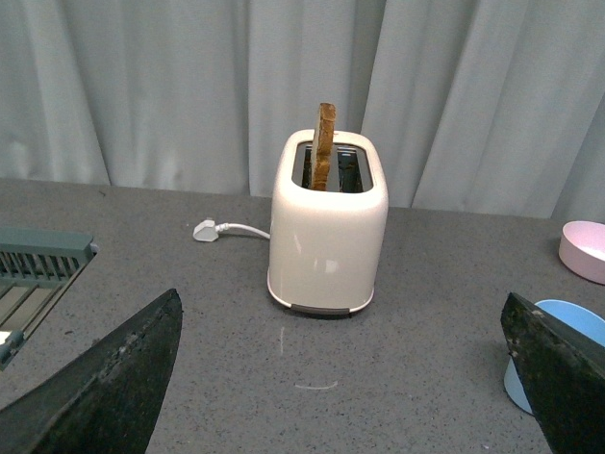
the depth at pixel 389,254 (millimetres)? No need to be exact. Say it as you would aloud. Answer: Six hundred three millimetres
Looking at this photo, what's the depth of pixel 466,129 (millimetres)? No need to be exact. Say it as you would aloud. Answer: Six hundred thirty-four millimetres
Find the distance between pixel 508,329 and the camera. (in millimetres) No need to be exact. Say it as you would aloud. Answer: Ninety-six millimetres
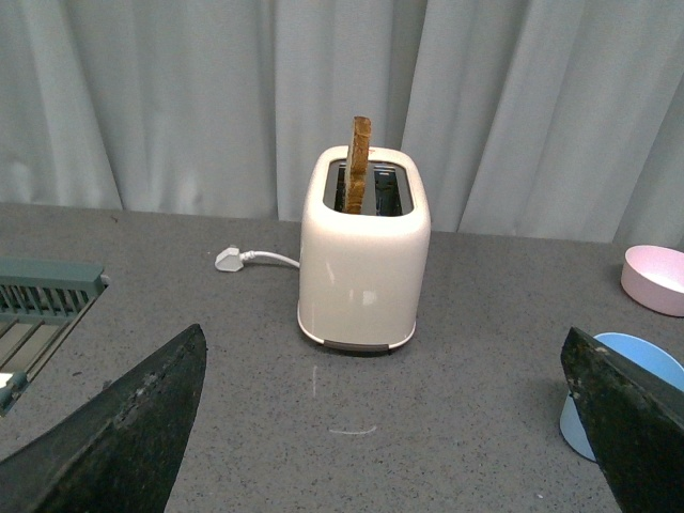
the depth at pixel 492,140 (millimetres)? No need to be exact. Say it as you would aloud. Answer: Six hundred twenty-nine millimetres
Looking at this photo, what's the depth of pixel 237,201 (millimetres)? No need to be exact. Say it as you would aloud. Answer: Seven hundred thirty-one millimetres
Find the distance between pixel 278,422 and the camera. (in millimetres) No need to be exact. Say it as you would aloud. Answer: Four hundred five millimetres
